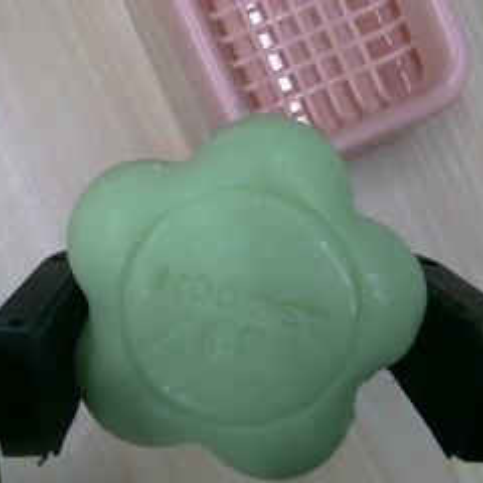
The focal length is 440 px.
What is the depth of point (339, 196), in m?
0.070
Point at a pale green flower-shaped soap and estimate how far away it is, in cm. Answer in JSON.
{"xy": [254, 288], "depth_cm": 6.8}
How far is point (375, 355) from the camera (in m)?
0.070
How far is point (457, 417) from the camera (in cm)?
7.0
